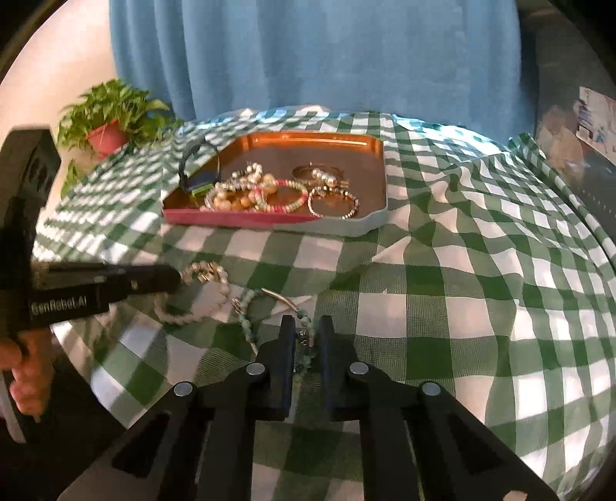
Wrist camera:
(1) Depth difference? the spot at pixel (357,99) vs. the spot at pixel (192,290). In centimeters, please.
Solution: By about 26.9 cm.
(2) Depth difference? the spot at pixel (162,188) vs. the spot at pixel (173,303). In centimeters, please.
Solution: By about 13.3 cm.
(3) Depth difference? the spot at pixel (417,301) vs. the spot at pixel (349,349). In centimeters, please.
Solution: By about 5.0 cm.
(4) Where along the depth axis is the spot at pixel (131,313), counting from the camera (centimeters)?
Solution: Roughly 15.0 cm from the viewpoint.
(5) How far is the spot at pixel (173,303) to the spot at pixel (131,313) (centimeters)?
Solution: The distance is about 4.4 cm.
